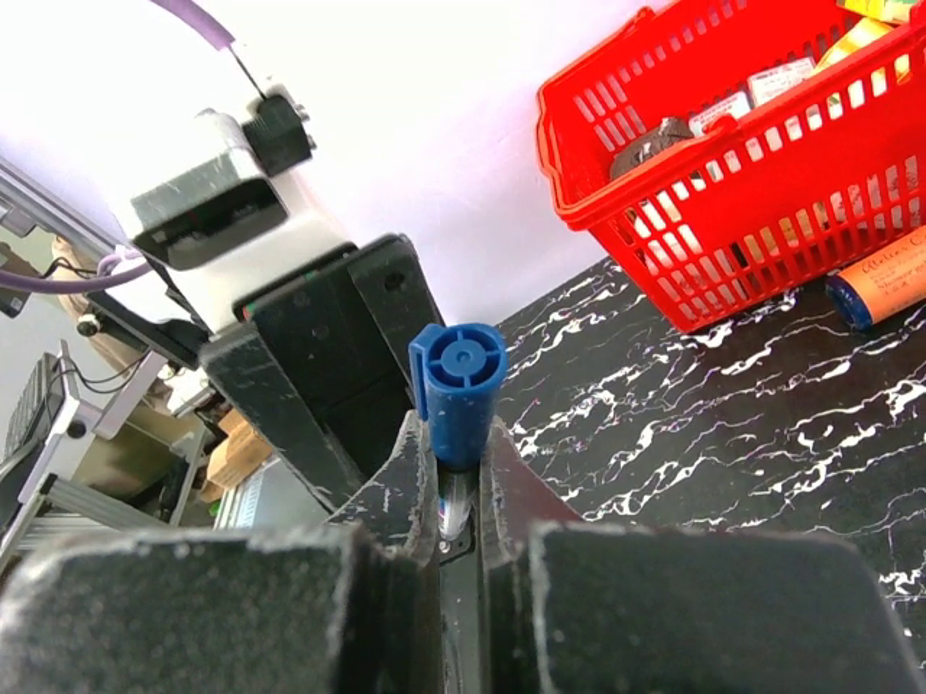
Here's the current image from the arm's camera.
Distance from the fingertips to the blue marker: 6.0 centimetres.
